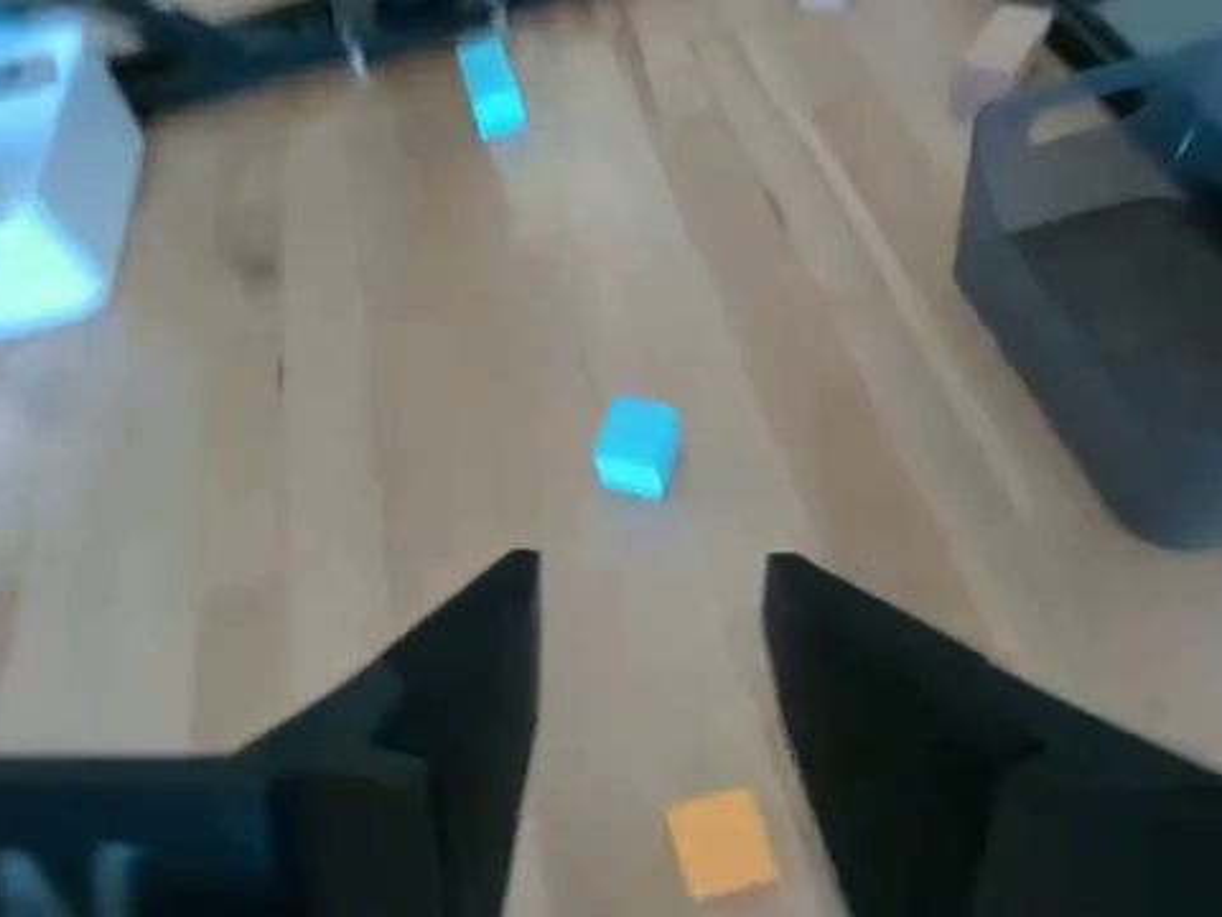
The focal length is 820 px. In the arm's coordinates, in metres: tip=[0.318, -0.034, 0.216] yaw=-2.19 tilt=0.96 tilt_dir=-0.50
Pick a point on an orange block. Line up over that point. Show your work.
Orange block: at (719, 839)
Going straight down, the gripper lands at: (698, 847)
Offset right in the picture ≈ 0.007 m
Offset up in the picture ≈ 0.002 m
Picture right, in the arm's axes = (cos(yaw), sin(yaw)) = (cos(-2.19), sin(-2.19)) = (-0.580, -0.814)
Picture up, in the arm's axes = (-sin(yaw), cos(yaw)) = (0.814, -0.580)
Move = offset right × picture right + offset up × picture up = 0.007 × (-0.580, -0.814) + 0.002 × (0.814, -0.580) = (-0.002, -0.007) m
New position = tip + move = (0.318, -0.034) + (-0.002, -0.007) = (0.316, -0.041) m
Distance to move = √((-0.002)² + (-0.007)²) = 0.007 m
Lined up before moving (within 0.02 m)? 0.007 < 0.02, so yes
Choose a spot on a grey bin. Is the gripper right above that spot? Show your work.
Grey bin: at (1172, 255)
Going straight down, the gripper lands at: (698, 847)
Offset right in the picture ≈ 0.254 m
Offset up in the picture ≈ 0.261 m
Picture right, in the arm's axes = (cos(yaw), sin(yaw)) = (cos(-2.19), sin(-2.19)) = (-0.580, -0.814)
Picture up, in the arm's axes = (-sin(yaw), cos(yaw)) = (0.814, -0.580)
Move = offset right × picture right + offset up × picture up = 0.254 × (-0.580, -0.814) + 0.261 × (0.814, -0.580) = (0.065, -0.358) m
New position = tip + move = (0.318, -0.034) + (0.065, -0.358) = (0.383, -0.392) m
Distance to move = √(0.065² + (-0.358)²) = 0.364 m
Lined up (within 0.02 m)? 0.364 ≥ 0.02, so no
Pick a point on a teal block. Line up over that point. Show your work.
Teal block: at (635, 449)
Going straight down, the gripper lands at: (698, 847)
Offset right in the picture ≈ -0.014 m
Offset up in the picture ≈ 0.159 m
Picture right, in the arm's axes = (cos(yaw), sin(yaw)) = (cos(-2.19), sin(-2.19)) = (-0.580, -0.814)
Picture up, in the arm's axes = (-sin(yaw), cos(yaw)) = (0.814, -0.580)
Move = offset right × picture right + offset up × picture up = -0.014 × (-0.580, -0.814) + 0.159 × (0.814, -0.580) = (0.138, -0.081) m
New position = tip + move = (0.318, -0.034) + (0.138, -0.081) = (0.456, -0.115) m
Distance to move = √(0.138² + (-0.081)²) = 0.160 m
Lined up before moving (within 0.02 m)? 0.160 ≥ 0.02, so no
